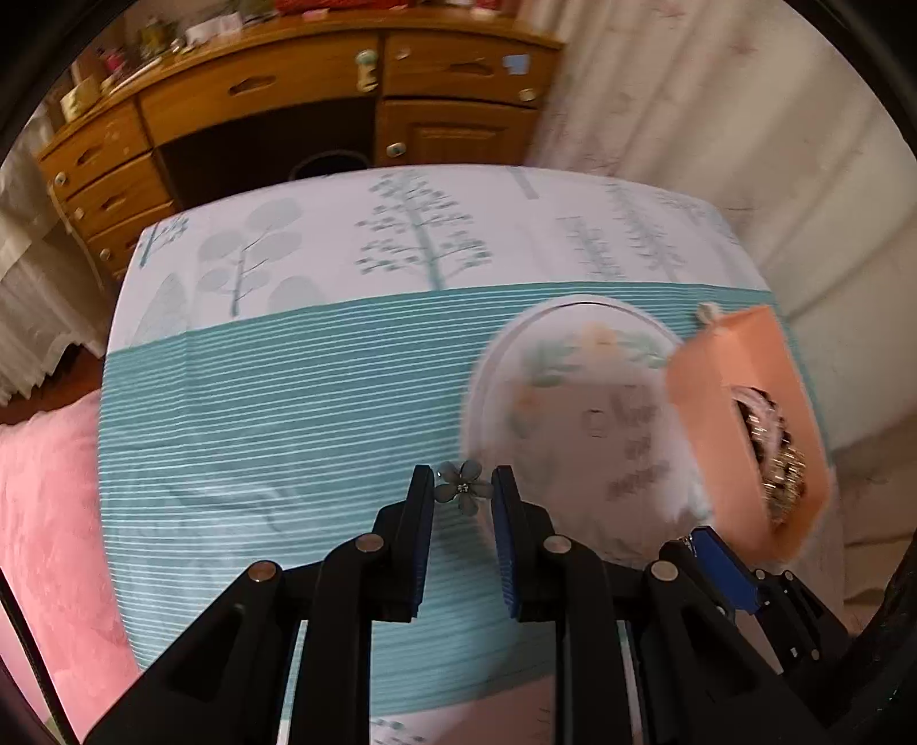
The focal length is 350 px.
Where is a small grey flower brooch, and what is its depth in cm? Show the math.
Position in the image: (463, 482)
Endpoints: (457, 498), (475, 460)
Size in the image = √((475 − 457)² + (498 − 460)²) = 42 px
Real size ≈ 2.1 cm
Distance from the camera = focal length × real size ÷ size in the image = 350 × 2.1 ÷ 42 = 17.5 cm
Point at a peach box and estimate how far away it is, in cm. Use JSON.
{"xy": [743, 348], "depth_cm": 24.0}
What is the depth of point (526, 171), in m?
0.273
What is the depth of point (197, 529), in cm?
13.6
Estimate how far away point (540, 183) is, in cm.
26.9
